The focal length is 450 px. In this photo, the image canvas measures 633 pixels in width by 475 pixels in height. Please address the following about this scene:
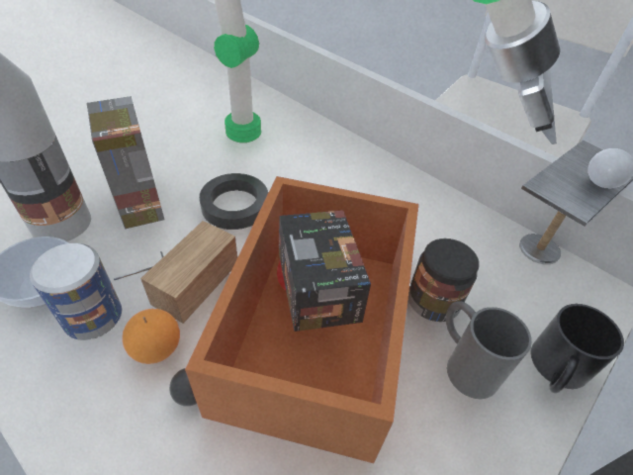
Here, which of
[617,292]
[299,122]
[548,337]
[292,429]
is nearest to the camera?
[292,429]

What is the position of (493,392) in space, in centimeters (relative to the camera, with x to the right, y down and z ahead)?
(21.2, 18.6, 54.0)

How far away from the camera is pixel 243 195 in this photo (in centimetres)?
77.6

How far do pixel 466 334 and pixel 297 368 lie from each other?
0.207m

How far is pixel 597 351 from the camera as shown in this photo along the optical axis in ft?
1.867

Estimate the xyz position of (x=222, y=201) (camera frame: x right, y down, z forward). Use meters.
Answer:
(-0.160, -0.061, 0.763)

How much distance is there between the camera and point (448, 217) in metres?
0.766

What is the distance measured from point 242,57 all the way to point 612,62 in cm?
112.3

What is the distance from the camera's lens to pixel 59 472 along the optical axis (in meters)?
0.470

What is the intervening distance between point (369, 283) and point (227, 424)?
0.228 meters

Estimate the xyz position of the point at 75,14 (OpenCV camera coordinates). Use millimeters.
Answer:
(-665, -616, 1243)

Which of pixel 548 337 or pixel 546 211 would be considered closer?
pixel 548 337

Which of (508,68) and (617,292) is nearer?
(508,68)

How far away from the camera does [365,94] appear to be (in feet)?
2.782

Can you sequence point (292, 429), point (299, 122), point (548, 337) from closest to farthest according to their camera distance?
point (292, 429), point (548, 337), point (299, 122)

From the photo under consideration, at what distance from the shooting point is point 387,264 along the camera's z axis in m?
0.683

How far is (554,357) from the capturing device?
546 mm

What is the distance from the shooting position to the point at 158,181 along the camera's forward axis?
78.9 centimetres

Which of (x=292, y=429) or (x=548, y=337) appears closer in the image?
(x=292, y=429)

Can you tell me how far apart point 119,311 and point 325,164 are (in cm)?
44.3

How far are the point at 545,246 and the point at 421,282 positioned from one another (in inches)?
10.20

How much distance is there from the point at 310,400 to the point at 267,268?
25.4 centimetres

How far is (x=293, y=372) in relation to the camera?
1.826 feet
